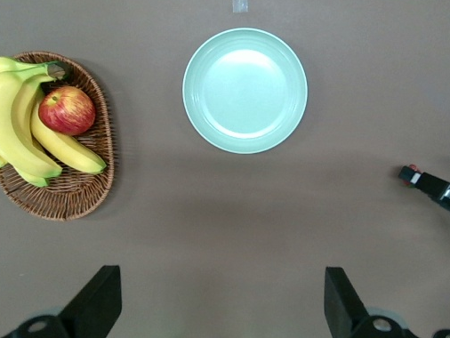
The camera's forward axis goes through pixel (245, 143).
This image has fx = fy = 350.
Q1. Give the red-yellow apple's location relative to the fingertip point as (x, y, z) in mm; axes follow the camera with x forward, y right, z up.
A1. (341, -251, 108)

